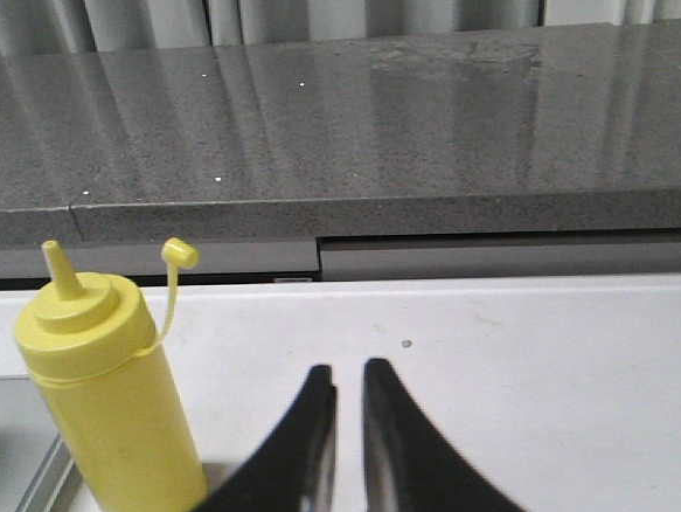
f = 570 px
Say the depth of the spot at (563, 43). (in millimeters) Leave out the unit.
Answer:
883
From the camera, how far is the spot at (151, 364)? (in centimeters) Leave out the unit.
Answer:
29.2
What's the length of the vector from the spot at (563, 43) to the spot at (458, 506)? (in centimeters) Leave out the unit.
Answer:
94.9
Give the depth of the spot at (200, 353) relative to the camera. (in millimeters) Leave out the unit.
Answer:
498
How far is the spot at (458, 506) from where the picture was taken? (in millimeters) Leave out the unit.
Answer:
67
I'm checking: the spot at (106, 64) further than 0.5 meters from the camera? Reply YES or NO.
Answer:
YES
